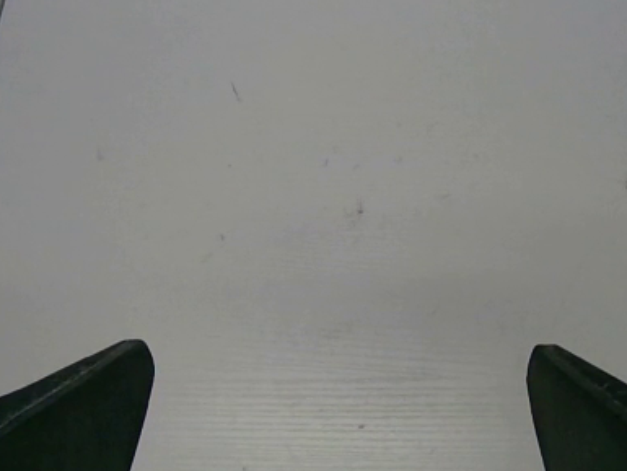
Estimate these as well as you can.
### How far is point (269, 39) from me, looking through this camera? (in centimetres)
It's 50 centimetres away.

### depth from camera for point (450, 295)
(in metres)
0.41 metres, roughly.

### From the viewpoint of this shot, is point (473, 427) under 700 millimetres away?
yes

